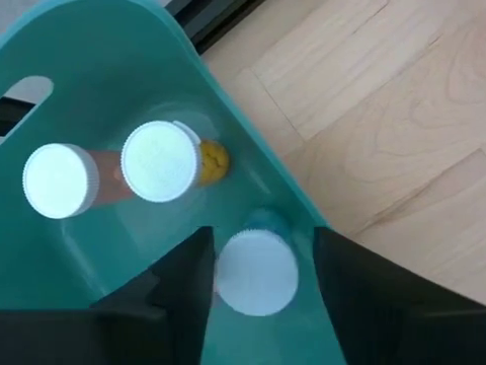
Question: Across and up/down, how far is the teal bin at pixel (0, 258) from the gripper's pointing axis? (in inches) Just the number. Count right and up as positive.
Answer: [-4.7, -1.1]

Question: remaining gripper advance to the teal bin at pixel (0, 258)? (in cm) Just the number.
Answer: 3.4

